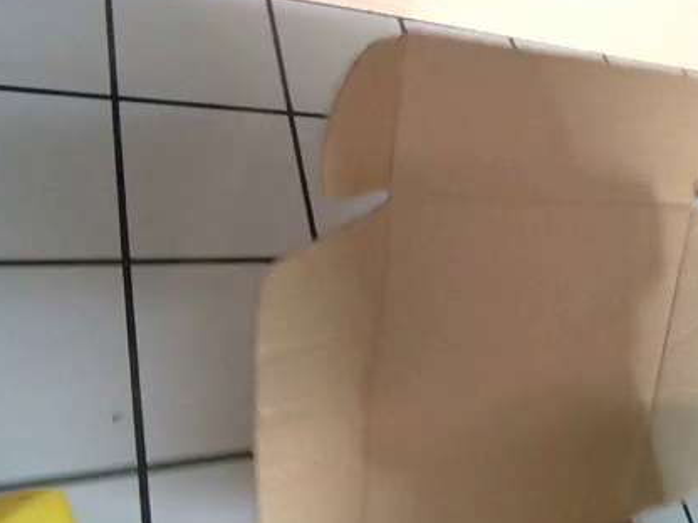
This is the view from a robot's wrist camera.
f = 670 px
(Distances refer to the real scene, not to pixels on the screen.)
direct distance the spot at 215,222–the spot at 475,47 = 192 mm.
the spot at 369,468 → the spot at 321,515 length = 24 mm.
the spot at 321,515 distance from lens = 222 mm.
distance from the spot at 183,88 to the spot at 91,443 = 206 mm.
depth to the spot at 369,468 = 233 mm.
